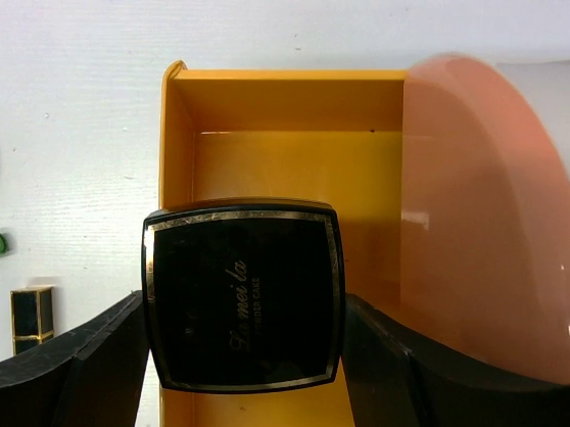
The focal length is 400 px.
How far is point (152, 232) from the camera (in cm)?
12.7
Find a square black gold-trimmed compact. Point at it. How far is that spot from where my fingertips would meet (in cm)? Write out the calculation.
Where the fingertips would meet: pixel (243, 300), depth ≈ 14.9 cm
Square black gold-trimmed compact: pixel (243, 276), depth ≈ 12.8 cm
Forward = object depth - fingertip depth = 12.8 - 14.9 = -2.1 cm
Right of the fingertips ≈ 0.0 cm
Down from the fingertips ≈ -1.0 cm
Distance = sqrt(forward^2 + right^2 + down^2) = sqrt((-2.1)^2 + 0.0^2 + (-1.0)^2) = 2.3 cm
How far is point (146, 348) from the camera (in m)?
0.138
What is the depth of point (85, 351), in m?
0.090
